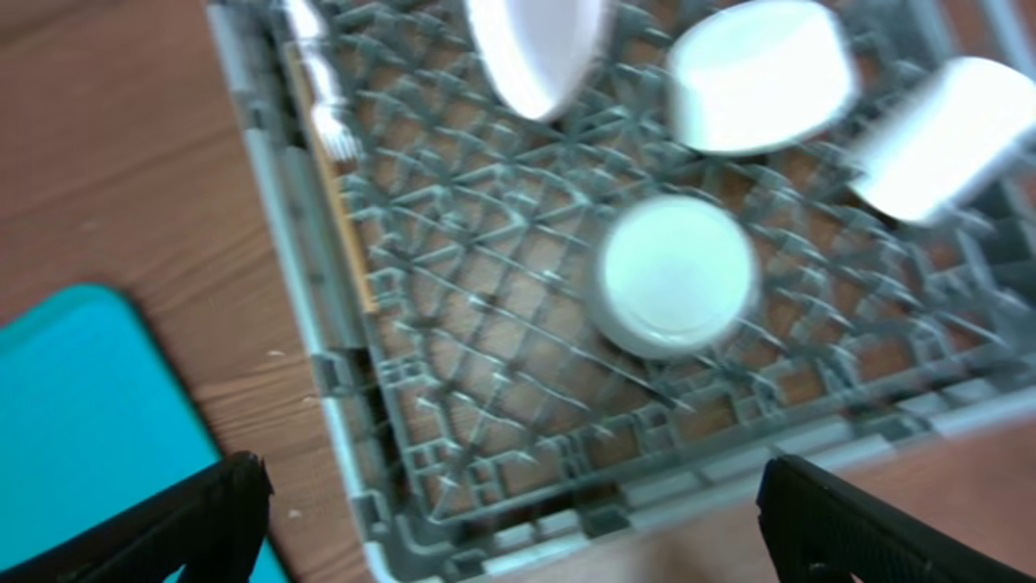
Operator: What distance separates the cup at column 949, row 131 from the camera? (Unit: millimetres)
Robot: 355 mm
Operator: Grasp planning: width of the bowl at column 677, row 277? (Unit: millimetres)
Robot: 107 mm
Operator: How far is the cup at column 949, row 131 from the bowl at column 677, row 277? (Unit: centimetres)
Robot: 21.9 cm
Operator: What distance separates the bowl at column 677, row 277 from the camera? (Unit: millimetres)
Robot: 333 mm
